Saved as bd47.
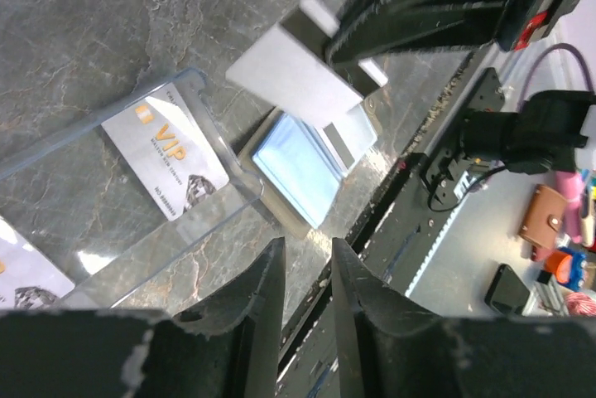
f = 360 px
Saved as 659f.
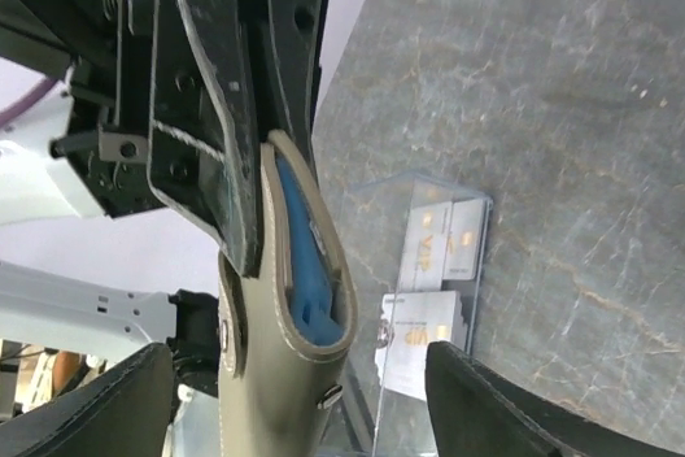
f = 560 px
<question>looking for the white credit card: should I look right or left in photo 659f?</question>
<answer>Right.</answer>
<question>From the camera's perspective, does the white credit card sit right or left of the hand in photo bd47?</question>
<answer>Left.</answer>
